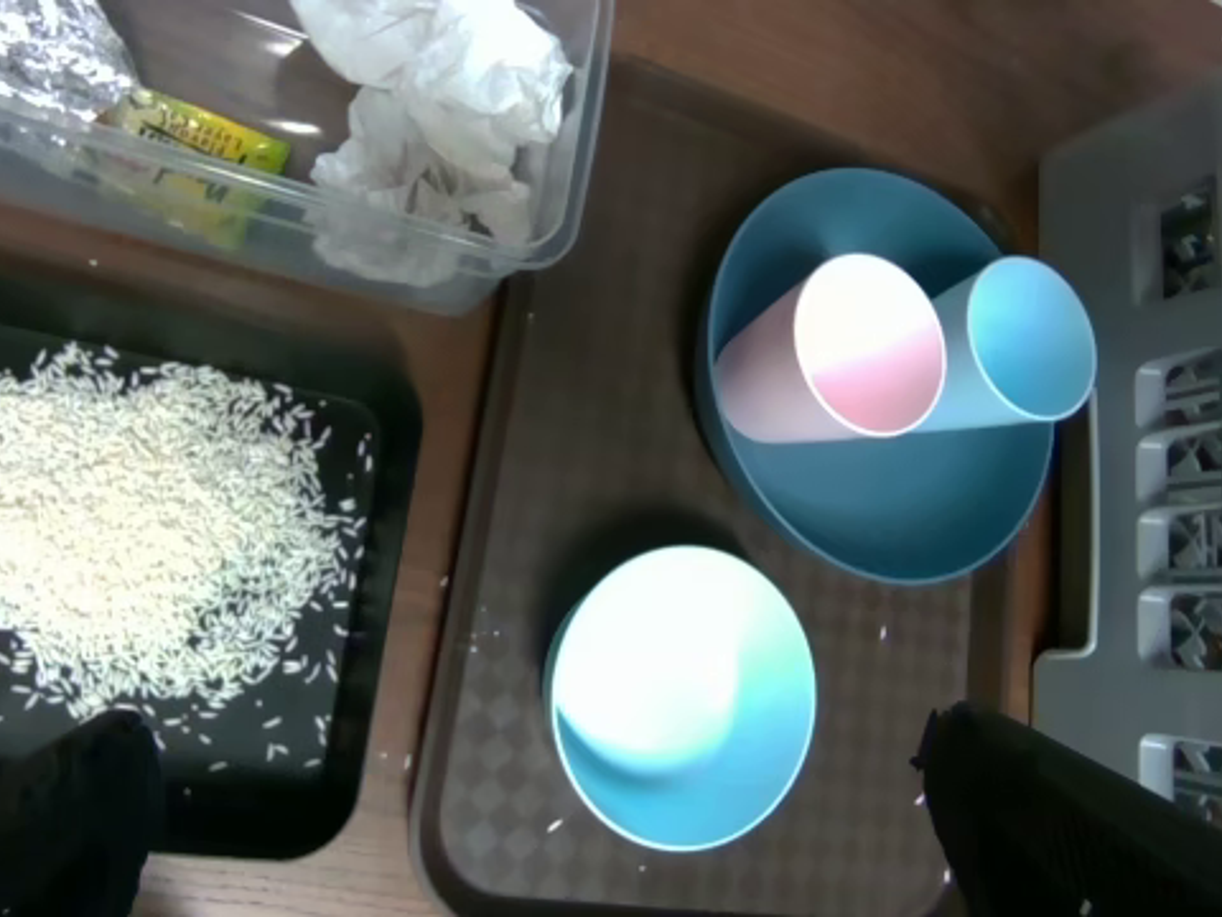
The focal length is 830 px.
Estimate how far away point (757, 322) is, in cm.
36.8
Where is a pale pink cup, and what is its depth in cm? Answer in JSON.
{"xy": [861, 393], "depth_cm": 36.8}
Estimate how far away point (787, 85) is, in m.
0.461
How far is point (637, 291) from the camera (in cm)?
40.8
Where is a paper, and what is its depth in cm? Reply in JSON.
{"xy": [459, 64], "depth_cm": 32.4}
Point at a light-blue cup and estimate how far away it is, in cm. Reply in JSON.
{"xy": [1014, 317], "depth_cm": 39.4}
